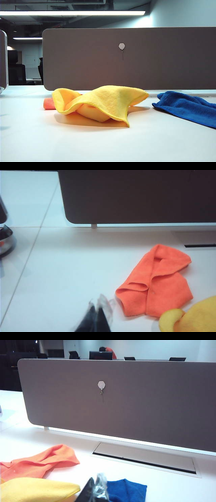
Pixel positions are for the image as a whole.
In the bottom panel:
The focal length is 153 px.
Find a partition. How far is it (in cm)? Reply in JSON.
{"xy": [135, 403], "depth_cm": 61.5}
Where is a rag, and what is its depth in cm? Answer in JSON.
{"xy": [37, 488], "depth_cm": 35.9}
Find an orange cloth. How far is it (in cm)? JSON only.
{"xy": [41, 463], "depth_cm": 51.3}
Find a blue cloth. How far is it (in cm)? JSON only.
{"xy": [126, 489], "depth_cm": 43.3}
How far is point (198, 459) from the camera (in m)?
0.585
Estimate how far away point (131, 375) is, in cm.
57.6
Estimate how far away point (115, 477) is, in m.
0.492
